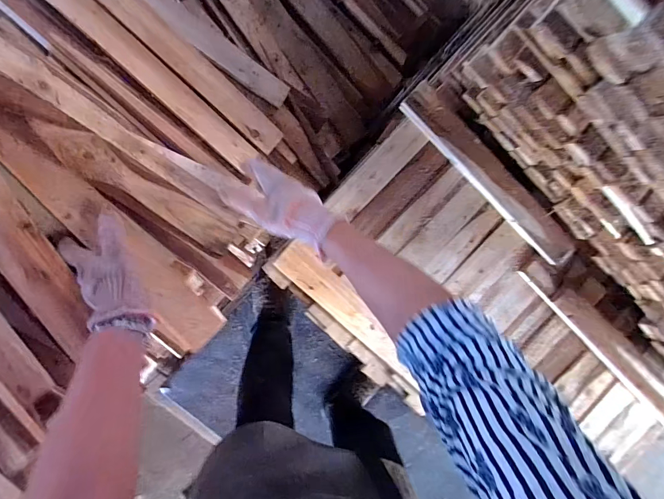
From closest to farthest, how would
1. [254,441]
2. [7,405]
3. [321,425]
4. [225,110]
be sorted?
[7,405]
[254,441]
[225,110]
[321,425]

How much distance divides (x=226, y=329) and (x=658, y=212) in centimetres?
102.7

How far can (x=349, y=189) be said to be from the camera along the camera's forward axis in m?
0.710

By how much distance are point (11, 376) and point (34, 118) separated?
1.022 ft

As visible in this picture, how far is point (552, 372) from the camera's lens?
33.62 inches

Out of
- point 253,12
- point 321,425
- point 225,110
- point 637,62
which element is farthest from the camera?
point 321,425

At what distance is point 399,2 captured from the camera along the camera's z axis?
2.822ft

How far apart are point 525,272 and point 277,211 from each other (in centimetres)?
63.2

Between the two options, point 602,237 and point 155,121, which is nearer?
point 155,121

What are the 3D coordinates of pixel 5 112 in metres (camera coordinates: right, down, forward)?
(-0.408, -0.170, 0.406)

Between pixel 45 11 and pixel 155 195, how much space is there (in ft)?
1.368

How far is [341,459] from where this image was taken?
59.4 centimetres

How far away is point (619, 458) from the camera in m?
0.897

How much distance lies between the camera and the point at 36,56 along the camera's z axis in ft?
1.736

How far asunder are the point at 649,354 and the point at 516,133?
25.64 inches

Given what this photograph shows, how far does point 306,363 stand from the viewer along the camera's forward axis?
1.155 meters

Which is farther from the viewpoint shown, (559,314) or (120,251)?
(559,314)

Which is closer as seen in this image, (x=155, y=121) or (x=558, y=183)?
(x=155, y=121)

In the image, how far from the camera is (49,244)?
0.426 m

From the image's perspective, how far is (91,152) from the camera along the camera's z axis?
0.447m

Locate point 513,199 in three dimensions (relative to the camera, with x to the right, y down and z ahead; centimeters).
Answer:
(37.3, -10.6, 74.9)

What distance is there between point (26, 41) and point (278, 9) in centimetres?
50.1

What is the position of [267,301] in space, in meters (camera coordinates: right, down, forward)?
(-0.187, 0.146, 1.006)
